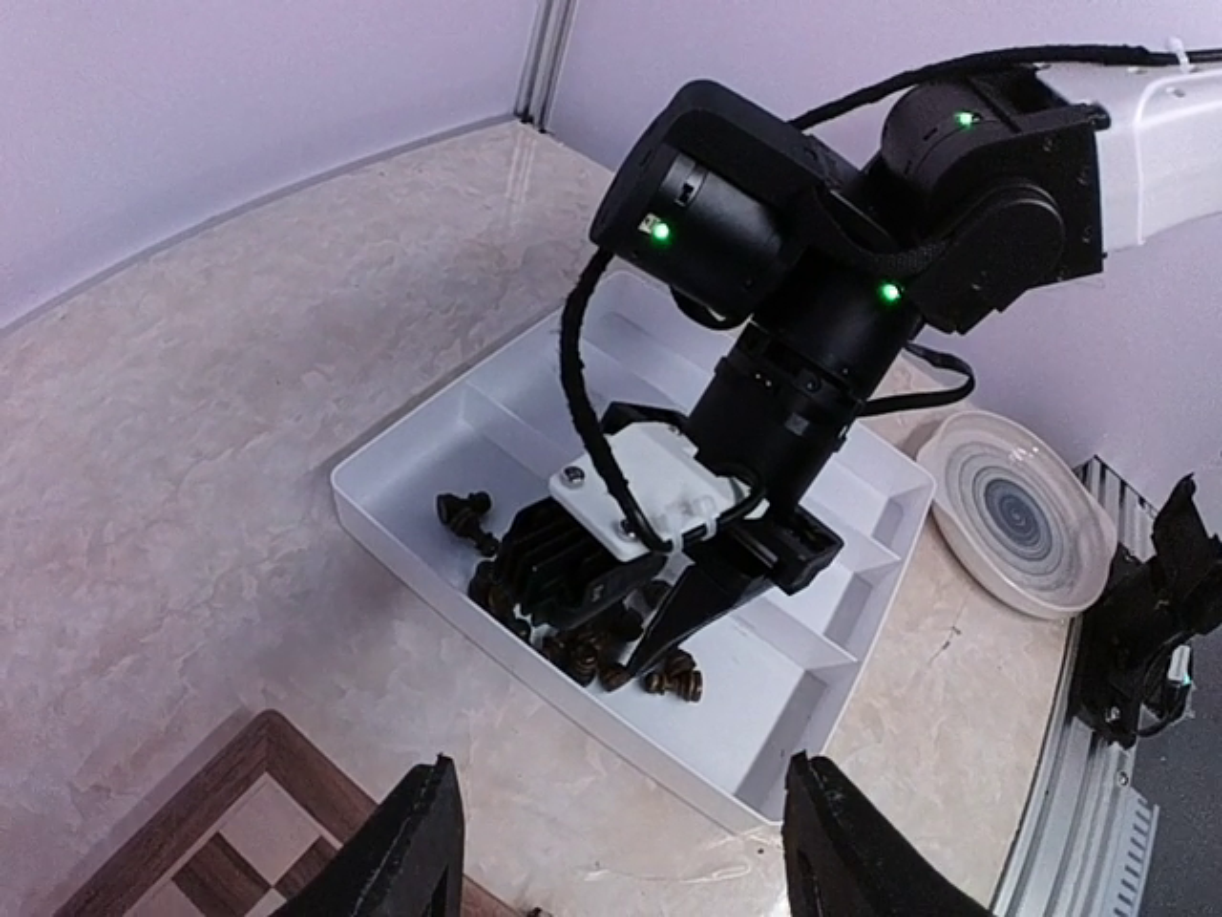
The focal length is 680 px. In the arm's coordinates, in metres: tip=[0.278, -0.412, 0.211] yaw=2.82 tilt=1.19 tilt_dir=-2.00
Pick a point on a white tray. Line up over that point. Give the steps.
White tray: pixel (778, 660)
Where the gripper would land: (497, 888)
Gap right in the picture ≈ 0.141 m
Gap up in the picture ≈ 0.120 m
Picture right, in the arm's axes = (cos(yaw), sin(yaw)) = (cos(2.82), sin(2.82)) = (-0.949, 0.316)
Picture up, in the arm's axes = (-sin(yaw), cos(yaw)) = (-0.316, -0.949)
Move = gap right · picture right + gap up · picture up = 0.141 · (-0.949, 0.316) + 0.120 · (-0.316, -0.949) = (-0.172, -0.069) m
New position = tip + move = (0.278, -0.412) + (-0.172, -0.069) = (0.106, -0.481) m
Distance to move = √((-0.172)² + (-0.069)²) = 0.185 m
Lined up before the move (within 0.02 m)? 0.185 ≥ 0.02, so no
